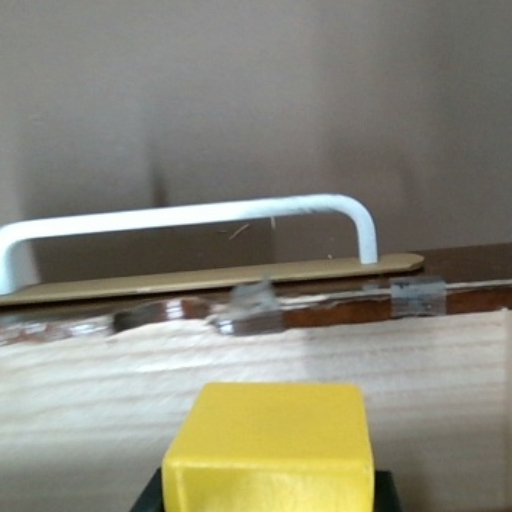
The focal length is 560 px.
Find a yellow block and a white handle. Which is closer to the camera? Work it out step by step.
Yellow block: at (267, 464), depth ≈ 13.2 cm
White handle: at (2, 279), depth ≈ 23.9 cm
Compare the depths: 13.2 < 23.9
Closer to the camera: yellow block
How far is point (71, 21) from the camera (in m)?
0.350
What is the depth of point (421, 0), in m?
0.348
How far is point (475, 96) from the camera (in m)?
0.365
